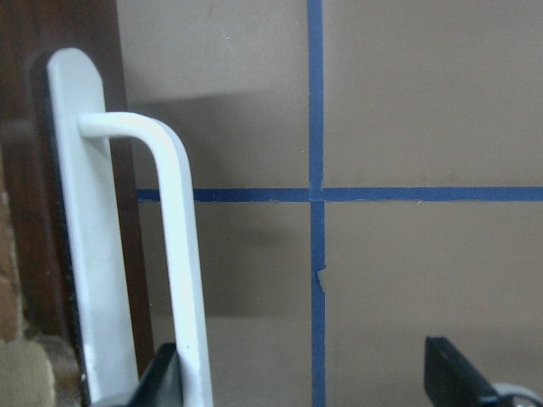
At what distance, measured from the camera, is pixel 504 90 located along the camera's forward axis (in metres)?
0.258

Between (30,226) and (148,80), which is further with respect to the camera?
(148,80)

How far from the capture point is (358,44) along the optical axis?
0.871 ft

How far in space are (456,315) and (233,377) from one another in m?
0.170

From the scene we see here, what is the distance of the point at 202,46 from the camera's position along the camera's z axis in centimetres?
27.7

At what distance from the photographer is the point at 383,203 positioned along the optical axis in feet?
0.899

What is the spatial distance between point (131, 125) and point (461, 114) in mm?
216

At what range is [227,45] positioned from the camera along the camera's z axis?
10.84 inches

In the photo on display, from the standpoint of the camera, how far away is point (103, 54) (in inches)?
6.50

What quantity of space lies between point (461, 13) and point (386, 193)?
12.8 centimetres

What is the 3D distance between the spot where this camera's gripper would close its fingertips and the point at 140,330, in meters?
0.073

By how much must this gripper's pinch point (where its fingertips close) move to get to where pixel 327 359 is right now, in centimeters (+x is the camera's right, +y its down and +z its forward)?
(2.7, 5.7, 13.0)

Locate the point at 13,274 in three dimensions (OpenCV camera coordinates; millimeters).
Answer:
(-92, 26, 136)

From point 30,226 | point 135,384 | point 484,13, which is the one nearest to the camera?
point 30,226

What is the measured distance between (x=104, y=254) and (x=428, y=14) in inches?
9.67

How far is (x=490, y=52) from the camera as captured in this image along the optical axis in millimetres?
257

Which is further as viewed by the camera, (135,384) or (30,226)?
(135,384)

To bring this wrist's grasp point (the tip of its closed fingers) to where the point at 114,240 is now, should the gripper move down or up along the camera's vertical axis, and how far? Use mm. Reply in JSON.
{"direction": "up", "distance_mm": 44}

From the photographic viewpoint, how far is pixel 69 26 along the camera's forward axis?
0.492ft

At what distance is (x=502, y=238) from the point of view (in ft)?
0.878

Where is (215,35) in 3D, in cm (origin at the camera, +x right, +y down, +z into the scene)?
(-4.3, -11.7, 27.6)

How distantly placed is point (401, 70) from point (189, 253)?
0.200m

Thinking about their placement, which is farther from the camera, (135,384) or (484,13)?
(484,13)

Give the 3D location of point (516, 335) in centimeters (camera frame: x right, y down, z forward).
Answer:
(16.8, 9.4, 27.3)

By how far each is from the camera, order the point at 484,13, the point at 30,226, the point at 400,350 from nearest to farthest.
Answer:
the point at 30,226, the point at 484,13, the point at 400,350

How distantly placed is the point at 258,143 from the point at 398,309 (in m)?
0.155

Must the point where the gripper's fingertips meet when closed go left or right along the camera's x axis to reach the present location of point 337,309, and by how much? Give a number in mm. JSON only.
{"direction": "right", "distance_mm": 33}
